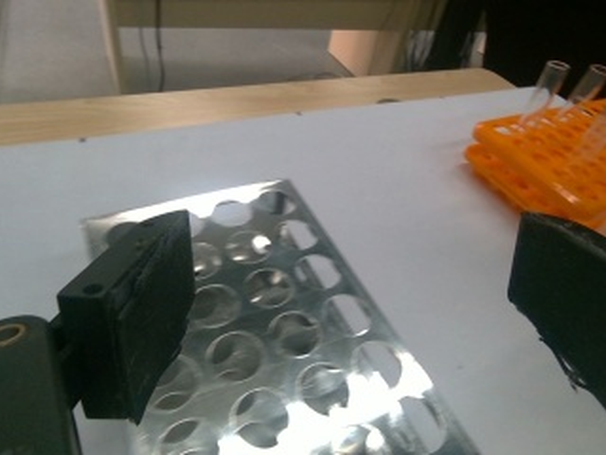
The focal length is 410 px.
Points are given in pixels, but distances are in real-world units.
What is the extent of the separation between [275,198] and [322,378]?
0.10 m

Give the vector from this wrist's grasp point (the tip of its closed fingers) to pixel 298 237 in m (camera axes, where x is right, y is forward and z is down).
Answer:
(-0.014, 0.082, 0.003)

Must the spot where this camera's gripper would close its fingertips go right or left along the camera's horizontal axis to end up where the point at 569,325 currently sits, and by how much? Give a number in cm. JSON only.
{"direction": "right", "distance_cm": 4.1}

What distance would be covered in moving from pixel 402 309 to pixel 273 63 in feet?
6.87

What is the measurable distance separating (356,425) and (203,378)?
0.05m

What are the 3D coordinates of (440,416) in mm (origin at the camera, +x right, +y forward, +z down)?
(48, 142, 66)

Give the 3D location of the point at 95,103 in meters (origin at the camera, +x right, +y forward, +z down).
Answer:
(-0.207, 0.413, -0.124)

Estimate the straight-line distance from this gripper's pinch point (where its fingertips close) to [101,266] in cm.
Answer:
6.1

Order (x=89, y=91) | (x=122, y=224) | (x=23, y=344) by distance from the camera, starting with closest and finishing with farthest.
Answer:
1. (x=23, y=344)
2. (x=122, y=224)
3. (x=89, y=91)

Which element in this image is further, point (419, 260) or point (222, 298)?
point (419, 260)

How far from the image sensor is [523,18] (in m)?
1.24

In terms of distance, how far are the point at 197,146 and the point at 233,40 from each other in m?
2.17

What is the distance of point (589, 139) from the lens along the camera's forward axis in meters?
0.29

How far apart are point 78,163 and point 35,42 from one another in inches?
80.25

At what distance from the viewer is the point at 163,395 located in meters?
0.13

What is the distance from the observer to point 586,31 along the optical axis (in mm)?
1060

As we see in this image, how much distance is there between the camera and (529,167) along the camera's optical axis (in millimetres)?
328

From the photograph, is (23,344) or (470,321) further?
(470,321)

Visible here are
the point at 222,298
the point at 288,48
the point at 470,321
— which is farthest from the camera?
the point at 288,48

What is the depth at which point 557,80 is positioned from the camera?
0.31 metres

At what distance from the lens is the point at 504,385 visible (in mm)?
236

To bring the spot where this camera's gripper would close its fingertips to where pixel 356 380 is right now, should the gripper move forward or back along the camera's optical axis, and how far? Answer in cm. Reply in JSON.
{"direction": "forward", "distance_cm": 3.5}

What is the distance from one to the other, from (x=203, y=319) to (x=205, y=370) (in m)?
0.02

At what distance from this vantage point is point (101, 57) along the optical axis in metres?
1.87

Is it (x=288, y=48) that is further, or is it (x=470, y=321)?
(x=288, y=48)

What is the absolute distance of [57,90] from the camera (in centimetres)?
162.3

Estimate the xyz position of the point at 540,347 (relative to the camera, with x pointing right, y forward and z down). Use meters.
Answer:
(0.153, 0.259, 0.077)
